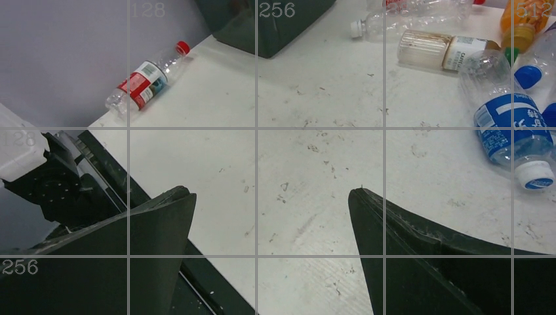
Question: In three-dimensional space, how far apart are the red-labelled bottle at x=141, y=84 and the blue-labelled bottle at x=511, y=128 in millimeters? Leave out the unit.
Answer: 628

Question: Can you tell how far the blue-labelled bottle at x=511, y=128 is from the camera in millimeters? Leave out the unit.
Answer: 334

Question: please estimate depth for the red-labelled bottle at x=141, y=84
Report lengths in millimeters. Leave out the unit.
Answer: 590

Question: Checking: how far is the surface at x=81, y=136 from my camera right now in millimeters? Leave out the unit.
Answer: 623

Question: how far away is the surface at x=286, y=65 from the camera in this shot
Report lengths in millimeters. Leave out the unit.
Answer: 594

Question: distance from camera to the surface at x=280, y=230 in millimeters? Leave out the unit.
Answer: 383

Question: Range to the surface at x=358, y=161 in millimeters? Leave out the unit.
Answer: 418

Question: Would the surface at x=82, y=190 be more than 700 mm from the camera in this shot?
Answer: No.

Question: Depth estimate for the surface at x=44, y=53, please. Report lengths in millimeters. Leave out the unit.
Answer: 543

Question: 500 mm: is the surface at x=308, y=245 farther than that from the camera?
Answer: No.

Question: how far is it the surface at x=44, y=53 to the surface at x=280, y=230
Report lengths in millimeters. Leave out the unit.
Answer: 566

